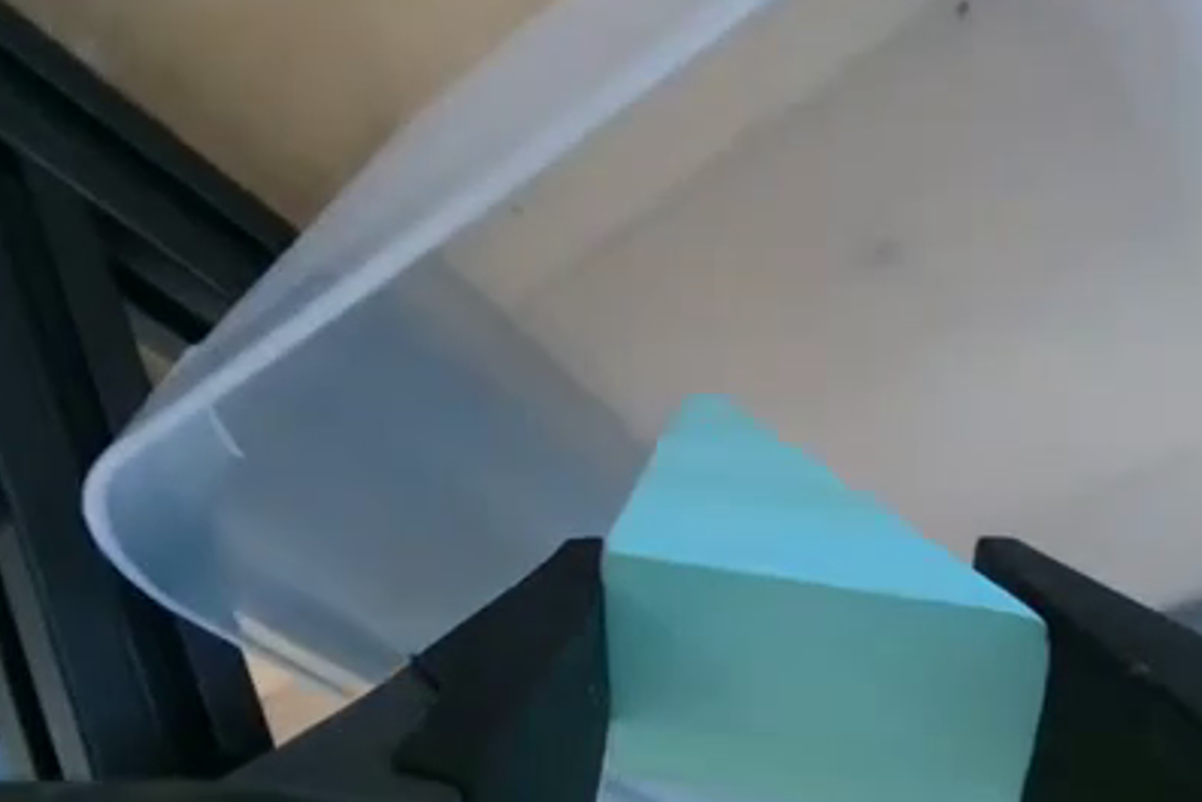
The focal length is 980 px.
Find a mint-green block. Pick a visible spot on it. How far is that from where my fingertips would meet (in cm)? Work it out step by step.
Where the fingertips would meet: pixel (780, 588), depth: about 11.0 cm
Mint-green block: pixel (825, 664), depth: about 8.8 cm
Forward = object depth - fingertip depth = 8.8 - 11.0 = -2.2 cm
Right of the fingertips: about 0.2 cm
Down from the fingertips: about 0.3 cm
Total distance = sqrt(forward^2 + right^2 + down^2) = sqrt((-2.2)^2 + 0.2^2 + 0.3^2) = 2.2 cm
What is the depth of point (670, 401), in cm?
17.5
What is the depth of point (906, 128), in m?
0.14
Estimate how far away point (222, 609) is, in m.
0.11
